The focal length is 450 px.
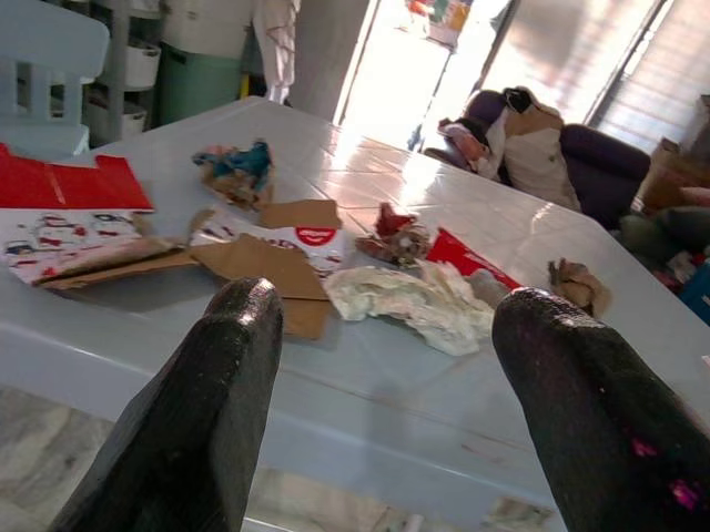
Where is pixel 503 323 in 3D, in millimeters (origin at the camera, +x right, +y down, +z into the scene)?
(33, 14, 101)

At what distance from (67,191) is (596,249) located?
76.5 centimetres

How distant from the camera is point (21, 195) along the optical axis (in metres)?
0.301

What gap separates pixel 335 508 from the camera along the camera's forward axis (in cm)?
100.5

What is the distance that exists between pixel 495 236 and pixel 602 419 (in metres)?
0.610

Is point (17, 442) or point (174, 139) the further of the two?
point (17, 442)

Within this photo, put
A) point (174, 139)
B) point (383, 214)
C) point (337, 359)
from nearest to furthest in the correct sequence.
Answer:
point (337, 359) < point (383, 214) < point (174, 139)

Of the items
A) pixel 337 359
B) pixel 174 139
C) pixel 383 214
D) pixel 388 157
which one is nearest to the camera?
pixel 337 359

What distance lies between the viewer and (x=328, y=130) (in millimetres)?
879

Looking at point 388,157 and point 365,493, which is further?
point 388,157

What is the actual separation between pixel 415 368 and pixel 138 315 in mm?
180

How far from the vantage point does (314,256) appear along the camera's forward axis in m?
0.368

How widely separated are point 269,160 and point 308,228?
90 millimetres

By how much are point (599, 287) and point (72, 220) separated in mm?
483

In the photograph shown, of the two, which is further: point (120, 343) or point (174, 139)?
point (174, 139)

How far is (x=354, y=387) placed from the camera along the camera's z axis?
0.274 m

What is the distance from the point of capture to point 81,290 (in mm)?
266

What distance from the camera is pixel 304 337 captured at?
270mm

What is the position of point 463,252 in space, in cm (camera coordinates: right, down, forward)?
(10.6, -0.8, 45.1)

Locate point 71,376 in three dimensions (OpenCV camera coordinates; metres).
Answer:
(-0.151, 0.062, 0.238)

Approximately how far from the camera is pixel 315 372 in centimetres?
27.3

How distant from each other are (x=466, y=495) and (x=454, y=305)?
0.424 feet

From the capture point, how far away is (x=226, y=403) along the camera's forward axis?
6.2cm
